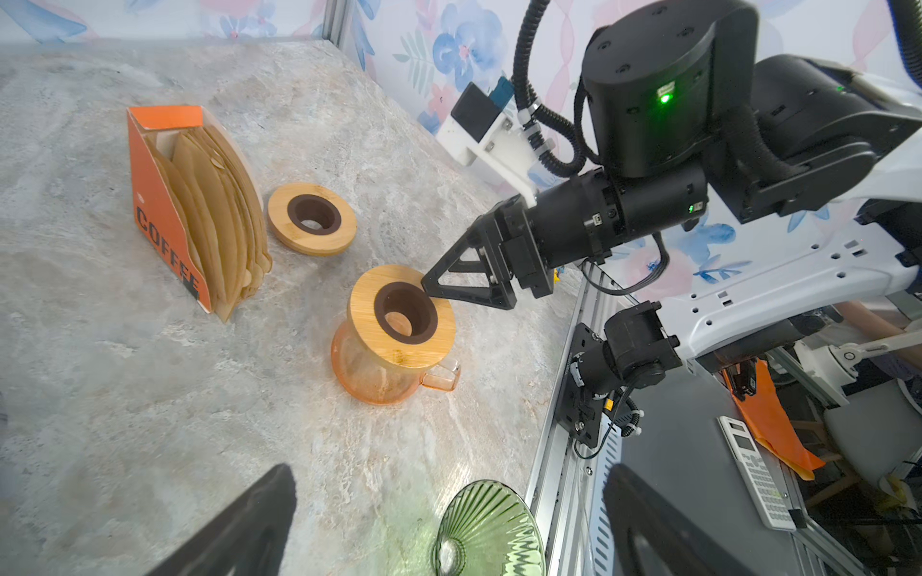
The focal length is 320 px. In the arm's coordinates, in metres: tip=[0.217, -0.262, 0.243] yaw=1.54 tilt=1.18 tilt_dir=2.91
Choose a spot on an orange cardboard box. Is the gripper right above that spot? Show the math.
Orange cardboard box: at (158, 221)
Going straight down, the gripper lands at: (319, 537)
Error right in the image ≈ -0.191 m
Error up in the image ≈ 0.201 m
Image right, in the arm's axes = (cos(yaw), sin(yaw)) = (cos(1.54), sin(1.54)) = (0.031, 1.000)
Image up, in the arm's axes = (-sin(yaw), cos(yaw)) = (-1.000, 0.031)
Move = error right × image right + error up × image up = -0.191 × (0.031, 1.000) + 0.201 × (-1.000, 0.031) = (-0.207, -0.185) m
Target = tip + move = (0.217, -0.262) + (-0.207, -0.185) = (0.010, -0.447) m
Length of the move = √((-0.207)² + (-0.185)²) = 0.278 m
Lined up (within 0.02 m)? 0.278 ≥ 0.02, so no
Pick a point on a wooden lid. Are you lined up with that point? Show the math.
Wooden lid: at (389, 289)
Going straight down, the gripper lands at: (319, 537)
Error right in the image ≈ 0.004 m
Error up in the image ≈ 0.167 m
Image right, in the arm's axes = (cos(yaw), sin(yaw)) = (cos(1.54), sin(1.54)) = (0.031, 1.000)
Image up, in the arm's axes = (-sin(yaw), cos(yaw)) = (-1.000, 0.031)
Move = error right × image right + error up × image up = 0.004 × (0.031, 1.000) + 0.167 × (-1.000, 0.031) = (-0.167, 0.009) m
Target = tip + move = (0.217, -0.262) + (-0.167, 0.009) = (0.050, -0.253) m
Length of the move = √((-0.167)² + 0.009²) = 0.167 m
Lined up (within 0.02 m)? 0.167 ≥ 0.02, so no
